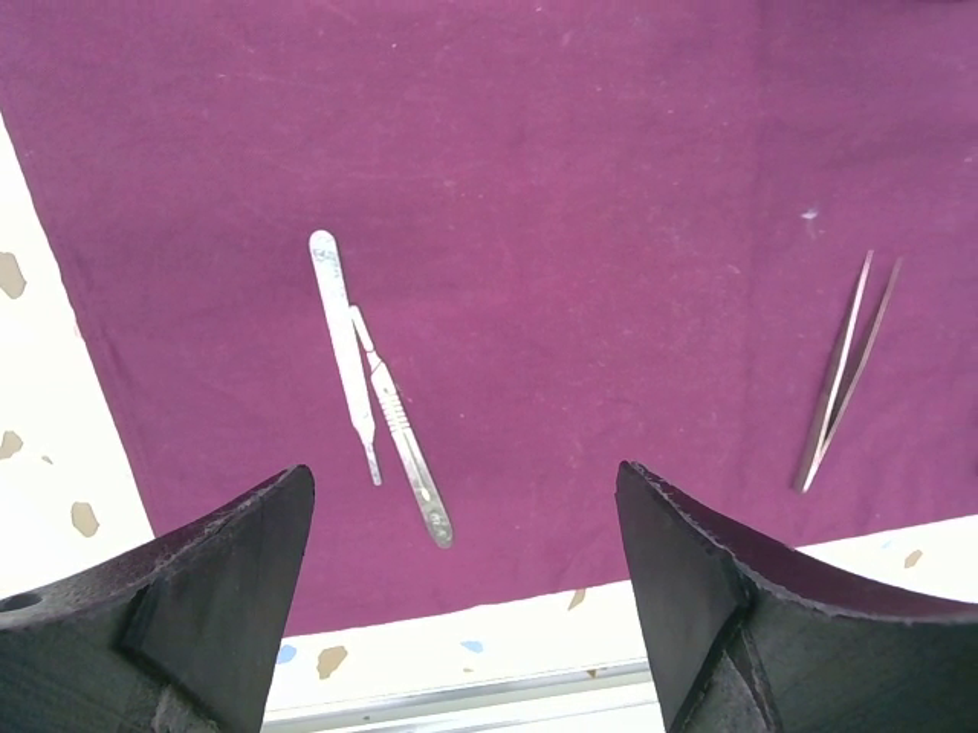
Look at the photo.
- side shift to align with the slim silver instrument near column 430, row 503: left 2.6 centimetres
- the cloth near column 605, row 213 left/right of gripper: right
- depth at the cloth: 26.8 centimetres
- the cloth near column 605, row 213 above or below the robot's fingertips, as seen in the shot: above
